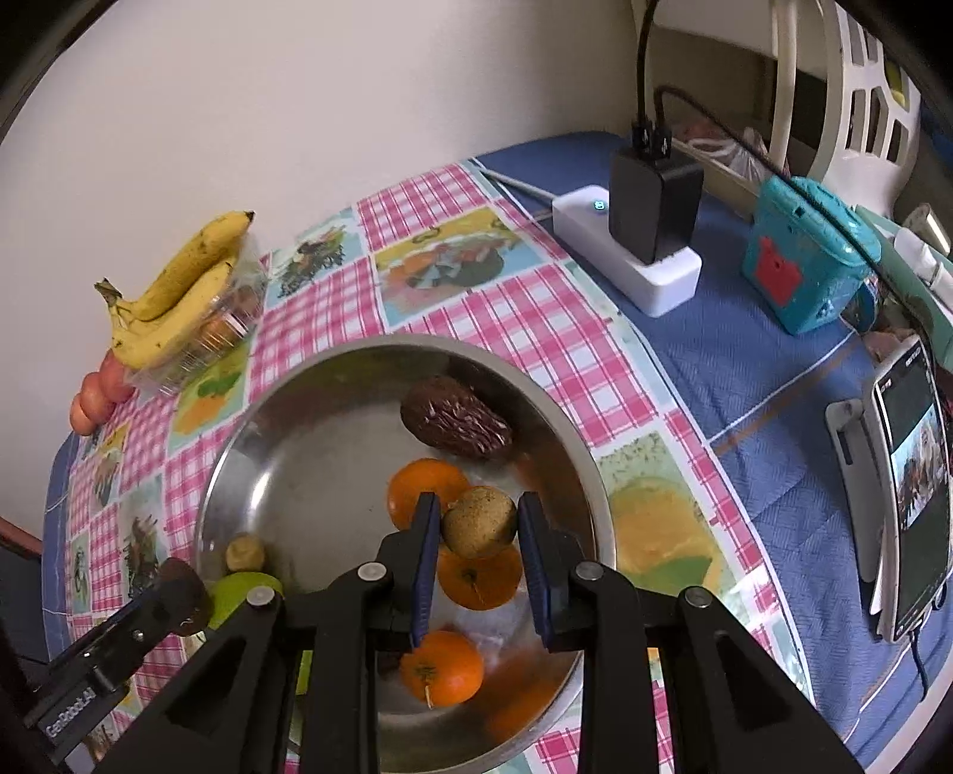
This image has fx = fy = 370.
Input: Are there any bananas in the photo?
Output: Yes, at the upper left.
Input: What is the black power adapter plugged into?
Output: The black adapter is plugged into the white power strip.
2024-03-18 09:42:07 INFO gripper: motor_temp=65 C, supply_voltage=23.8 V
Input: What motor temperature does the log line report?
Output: 65 C
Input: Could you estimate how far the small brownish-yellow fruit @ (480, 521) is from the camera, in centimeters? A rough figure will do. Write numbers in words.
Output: eleven centimetres
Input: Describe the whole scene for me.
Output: A black two-jawed gripper holds a small, round, brownish-yellow fruit above a metal bowl with orange, green and brown fruits in it. The bowl rests on a pink checked cloth with pictures of food, with bananas and some reddish round items nearby. To the right, on a blue cloth, are a white power strip, a teal container and a phone on a stand.
